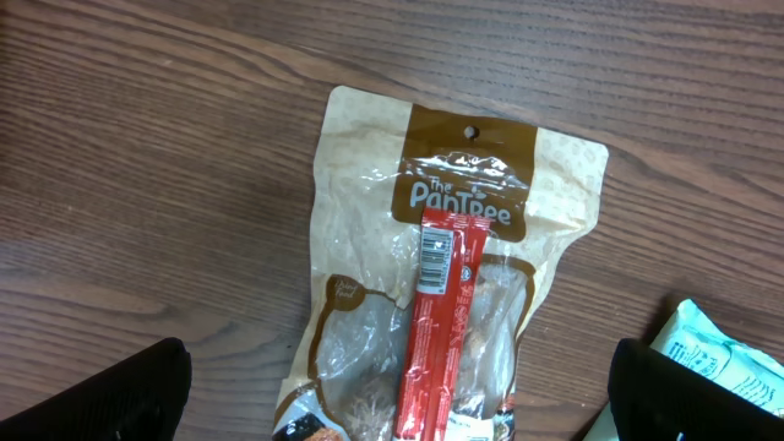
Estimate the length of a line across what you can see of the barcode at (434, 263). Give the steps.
Actual span ≈ 3.2 cm
Edge pixels: (431, 292), (438, 229)
Span in pixels = √((438 - 431)² + (292 - 229)²) = 63 px
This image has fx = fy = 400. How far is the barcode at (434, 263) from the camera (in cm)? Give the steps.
Distance = focal length · actual span / span in pixels = 400 · 3.2 / 63 = 20.3 cm
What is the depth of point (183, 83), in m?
0.213
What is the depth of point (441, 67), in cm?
21.1
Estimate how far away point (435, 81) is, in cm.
21.2
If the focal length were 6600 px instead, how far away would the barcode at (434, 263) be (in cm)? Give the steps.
Distance = focal length · actual span / span in pixels = 6600 · 3.2 / 63 = 335.2 cm
